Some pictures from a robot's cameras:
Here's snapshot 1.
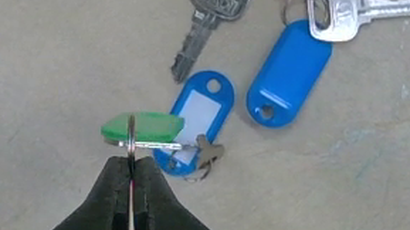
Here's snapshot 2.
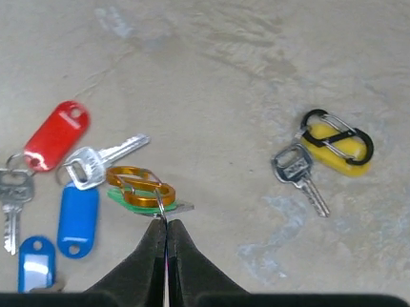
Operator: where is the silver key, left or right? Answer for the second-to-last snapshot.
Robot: Right
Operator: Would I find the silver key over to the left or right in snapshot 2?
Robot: Right
